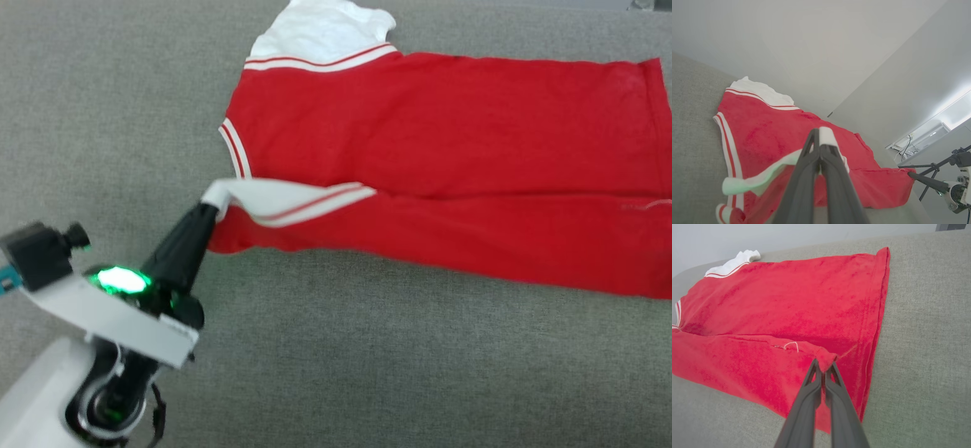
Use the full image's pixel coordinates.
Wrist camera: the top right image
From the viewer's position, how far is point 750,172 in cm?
19.4

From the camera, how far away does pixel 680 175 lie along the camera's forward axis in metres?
0.146

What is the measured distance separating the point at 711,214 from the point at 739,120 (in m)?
0.124

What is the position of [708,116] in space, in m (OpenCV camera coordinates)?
(-0.155, 0.006, 0.208)

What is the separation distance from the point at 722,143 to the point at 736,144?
0.017 meters

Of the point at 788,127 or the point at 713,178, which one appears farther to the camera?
the point at 788,127

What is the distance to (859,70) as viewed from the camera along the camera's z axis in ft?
2.068

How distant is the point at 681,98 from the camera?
200 millimetres

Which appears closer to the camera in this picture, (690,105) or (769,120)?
(690,105)

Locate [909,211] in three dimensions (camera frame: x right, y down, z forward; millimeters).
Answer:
(236, 267, 404)

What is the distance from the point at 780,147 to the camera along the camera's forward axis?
0.252 m

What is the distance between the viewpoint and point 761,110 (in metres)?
0.283

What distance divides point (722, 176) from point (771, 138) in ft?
0.297

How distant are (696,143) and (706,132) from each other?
0.065 feet

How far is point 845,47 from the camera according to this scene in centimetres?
52.6

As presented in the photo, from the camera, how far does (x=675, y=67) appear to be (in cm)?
22.8

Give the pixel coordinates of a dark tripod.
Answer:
(943, 163)

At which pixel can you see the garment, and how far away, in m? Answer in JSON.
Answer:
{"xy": [763, 136], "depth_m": 0.242}

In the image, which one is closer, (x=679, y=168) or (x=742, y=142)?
(x=679, y=168)

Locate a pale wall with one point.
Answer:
[809, 46]
